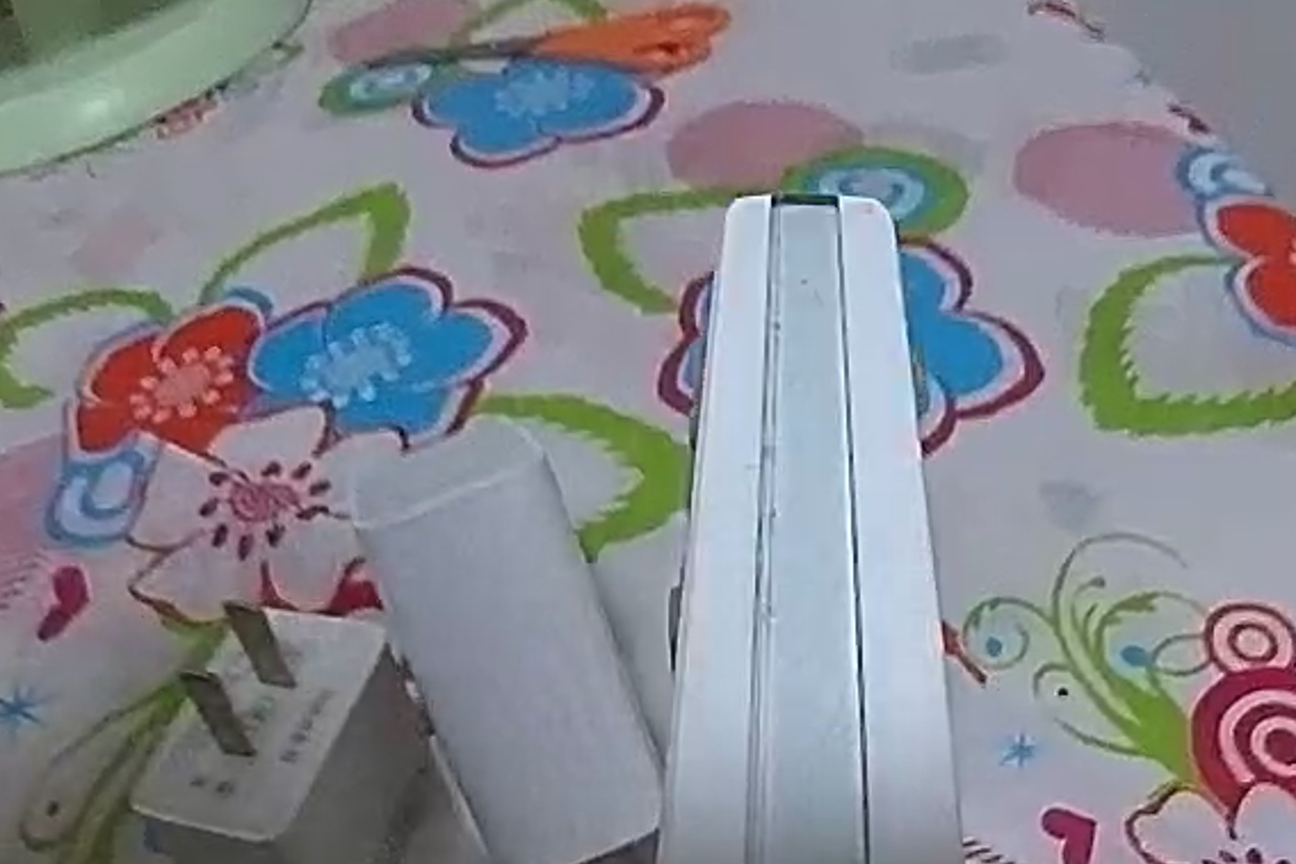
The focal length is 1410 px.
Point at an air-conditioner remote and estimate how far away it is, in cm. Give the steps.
Position in the image: (811, 757)
Opposite edges: (665, 802), (959, 802)
Apparent span = 959 - 665 = 294 px
Real span: about 2.0 cm
Distance = focal length * real span / apparent span = 1410 * 2.0 / 294 = 9.6 cm
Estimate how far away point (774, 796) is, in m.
0.094
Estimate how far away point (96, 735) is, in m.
0.243
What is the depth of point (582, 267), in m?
0.338
